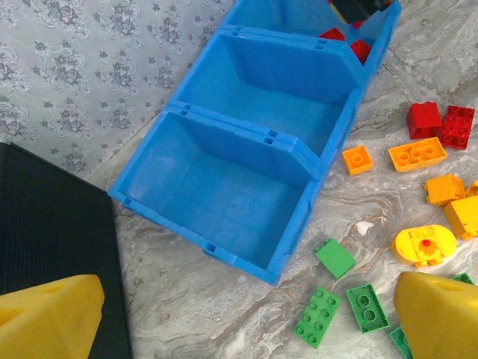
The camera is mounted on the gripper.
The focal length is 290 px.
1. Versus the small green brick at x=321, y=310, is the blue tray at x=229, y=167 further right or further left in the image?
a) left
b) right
a
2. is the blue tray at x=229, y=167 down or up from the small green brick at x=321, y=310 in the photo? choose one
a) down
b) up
b
